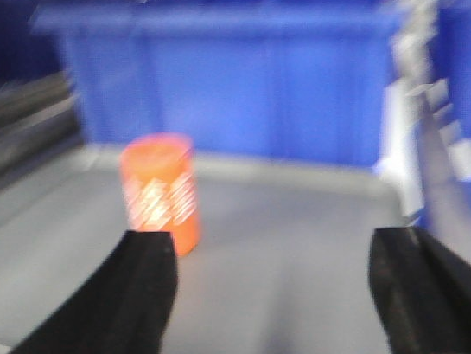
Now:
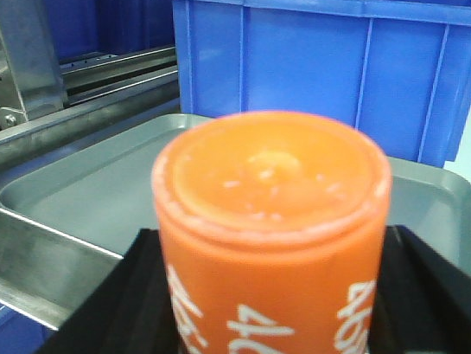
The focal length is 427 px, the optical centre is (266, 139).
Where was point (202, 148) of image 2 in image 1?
moved
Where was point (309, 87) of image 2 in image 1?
[224, 106]
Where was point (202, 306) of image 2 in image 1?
moved
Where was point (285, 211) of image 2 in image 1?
moved
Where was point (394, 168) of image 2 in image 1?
[321, 178]
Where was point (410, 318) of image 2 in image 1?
on the gripper
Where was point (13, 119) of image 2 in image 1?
out of view
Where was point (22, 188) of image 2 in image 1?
out of view
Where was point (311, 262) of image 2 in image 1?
moved
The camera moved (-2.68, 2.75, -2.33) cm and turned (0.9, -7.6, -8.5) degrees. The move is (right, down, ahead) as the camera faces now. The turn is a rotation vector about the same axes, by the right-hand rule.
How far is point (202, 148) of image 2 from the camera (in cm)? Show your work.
Match in image 1: it moved, so can't triangulate
Depth ≈ 9.0 cm
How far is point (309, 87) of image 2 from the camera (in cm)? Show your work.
Match in image 1: (224, 106)
Lens distortion: small
With the camera's turn undone = (224, 106) rotated by (-0.9, 7.6, 8.5) degrees = (285, 111)
Shift in x = 285 − 309 = -24 px
Pixels from centre = 285 − 266 = 19 px
Depth = (focal length × move right − pixels from centre × move ahead) / shift = (427 × (-2.68) − 19 × (-2.33)) / (-24) = (-1144.36 − (-44.27)) / (-24) = -1100.09 / (-24) = 45.8 cm
